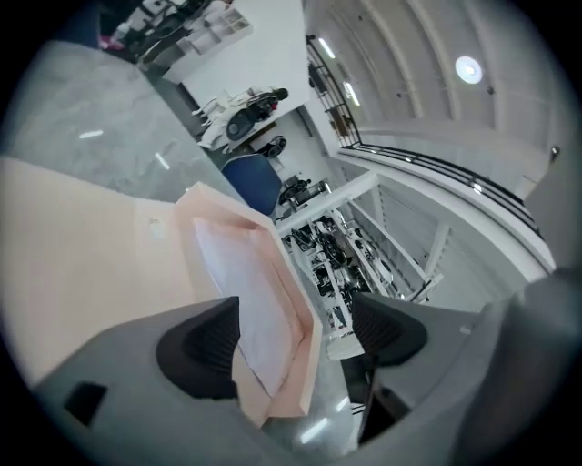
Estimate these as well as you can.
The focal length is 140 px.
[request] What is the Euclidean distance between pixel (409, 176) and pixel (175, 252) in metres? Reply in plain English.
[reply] I get 2.77 m.
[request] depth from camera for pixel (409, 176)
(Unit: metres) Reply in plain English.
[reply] Looks like 1.78 m.
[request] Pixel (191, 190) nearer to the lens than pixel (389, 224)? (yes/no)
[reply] Yes
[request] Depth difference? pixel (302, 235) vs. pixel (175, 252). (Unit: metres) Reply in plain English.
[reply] Pixel (302, 235) sits 2.39 m further back.
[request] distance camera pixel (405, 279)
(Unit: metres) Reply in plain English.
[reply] Approximately 1.49 m.
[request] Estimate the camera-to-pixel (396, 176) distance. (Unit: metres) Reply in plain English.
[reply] I'd estimate 1.97 m.
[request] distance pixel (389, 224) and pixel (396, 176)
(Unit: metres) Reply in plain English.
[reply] Just about 1.87 m.
